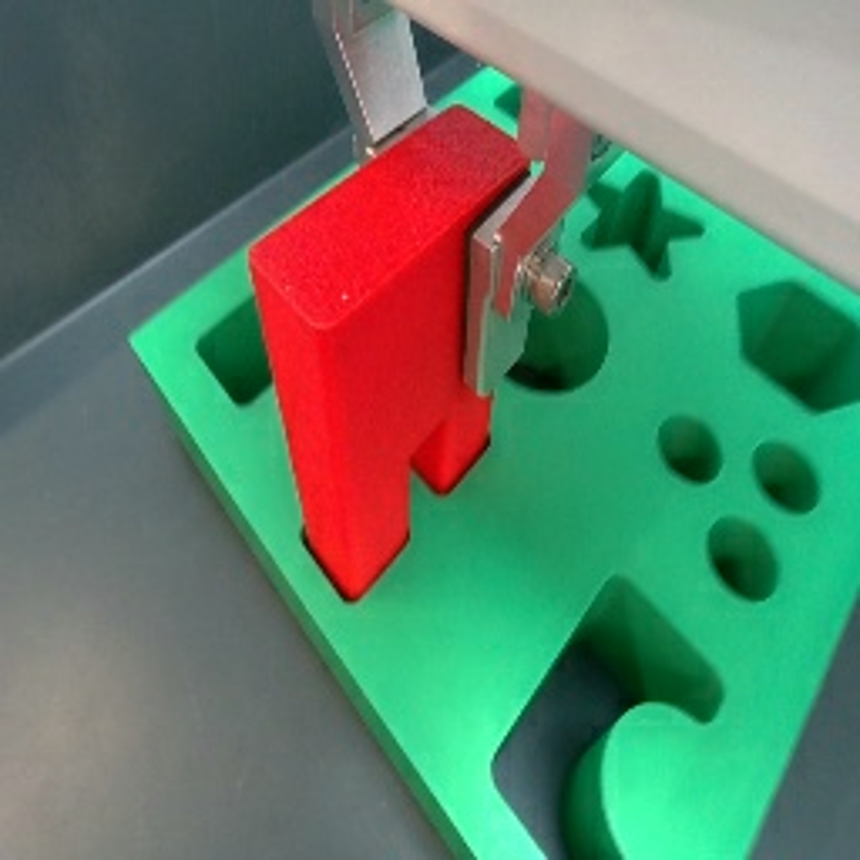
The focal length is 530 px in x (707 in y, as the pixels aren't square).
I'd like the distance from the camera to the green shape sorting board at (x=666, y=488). 17.4 cm
